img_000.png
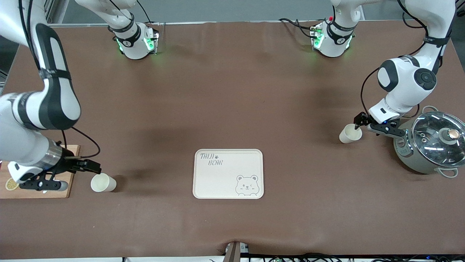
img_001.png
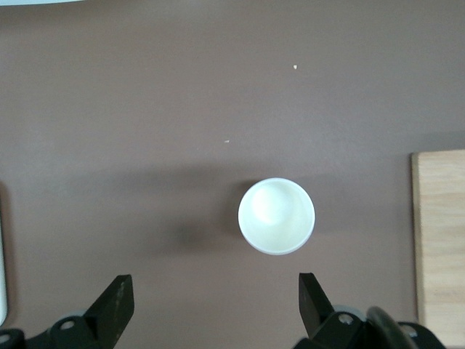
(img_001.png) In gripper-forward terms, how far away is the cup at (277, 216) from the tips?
18.1cm
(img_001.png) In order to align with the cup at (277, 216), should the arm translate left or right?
right
